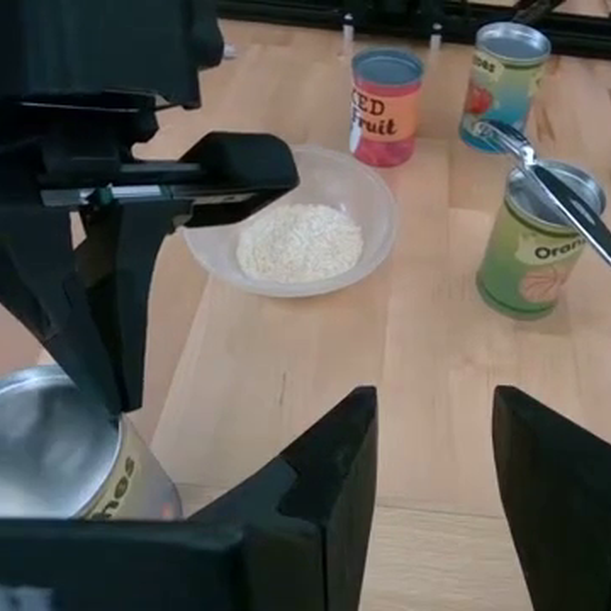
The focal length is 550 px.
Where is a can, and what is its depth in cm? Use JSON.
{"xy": [510, 43], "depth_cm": 49.3}
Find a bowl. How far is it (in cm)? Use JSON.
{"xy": [340, 185], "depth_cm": 45.6}
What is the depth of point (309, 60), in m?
0.64
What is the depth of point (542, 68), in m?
0.49
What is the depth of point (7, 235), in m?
0.17
